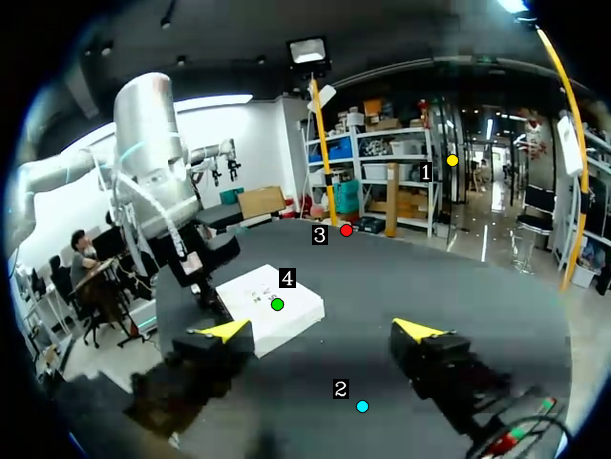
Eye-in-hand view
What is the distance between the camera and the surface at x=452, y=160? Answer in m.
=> 2.07
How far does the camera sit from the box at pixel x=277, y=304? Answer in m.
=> 0.34
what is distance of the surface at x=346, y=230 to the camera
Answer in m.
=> 0.76
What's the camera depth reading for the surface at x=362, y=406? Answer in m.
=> 0.18
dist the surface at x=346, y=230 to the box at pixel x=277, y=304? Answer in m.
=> 0.49
